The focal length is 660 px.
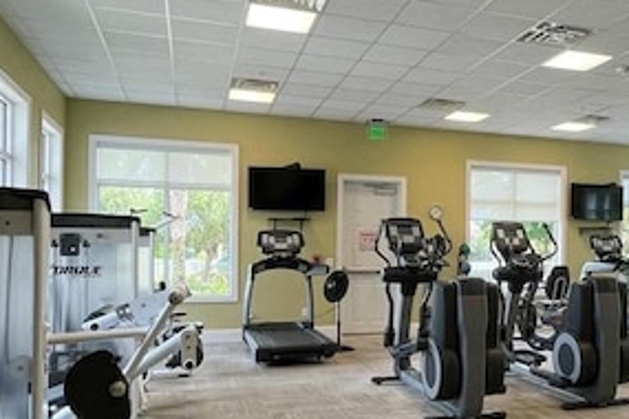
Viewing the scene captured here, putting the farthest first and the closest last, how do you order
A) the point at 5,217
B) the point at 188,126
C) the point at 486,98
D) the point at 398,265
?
the point at 188,126, the point at 486,98, the point at 398,265, the point at 5,217

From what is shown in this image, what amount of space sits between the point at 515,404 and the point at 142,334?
3.08m

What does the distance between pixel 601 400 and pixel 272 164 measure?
6.41 m

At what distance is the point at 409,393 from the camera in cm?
555

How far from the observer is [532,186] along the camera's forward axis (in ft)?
35.1

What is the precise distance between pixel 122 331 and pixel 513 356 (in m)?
4.06

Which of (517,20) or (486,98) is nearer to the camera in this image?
(517,20)

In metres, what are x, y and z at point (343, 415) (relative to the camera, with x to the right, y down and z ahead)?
(0.23, 1.56, 4.88)

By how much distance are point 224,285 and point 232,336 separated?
0.74 metres

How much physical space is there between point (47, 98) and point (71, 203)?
1624 millimetres

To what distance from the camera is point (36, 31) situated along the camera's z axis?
22.9ft

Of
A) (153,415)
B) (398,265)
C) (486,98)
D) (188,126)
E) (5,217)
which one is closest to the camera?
(5,217)

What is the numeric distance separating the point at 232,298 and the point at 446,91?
422cm

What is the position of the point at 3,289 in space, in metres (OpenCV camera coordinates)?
(-1.08, 0.31, 2.69)

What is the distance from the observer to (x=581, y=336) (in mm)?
4843

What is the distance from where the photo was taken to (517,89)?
790 cm

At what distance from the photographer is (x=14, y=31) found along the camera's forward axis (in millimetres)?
7016

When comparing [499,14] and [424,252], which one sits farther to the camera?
[424,252]

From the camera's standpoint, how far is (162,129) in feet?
32.4

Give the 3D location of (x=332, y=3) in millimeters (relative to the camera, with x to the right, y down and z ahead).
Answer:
(208, -1660, 5708)

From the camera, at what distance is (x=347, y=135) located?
33.7 ft

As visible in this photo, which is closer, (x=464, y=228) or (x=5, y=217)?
(x=5, y=217)

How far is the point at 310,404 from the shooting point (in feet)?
17.4
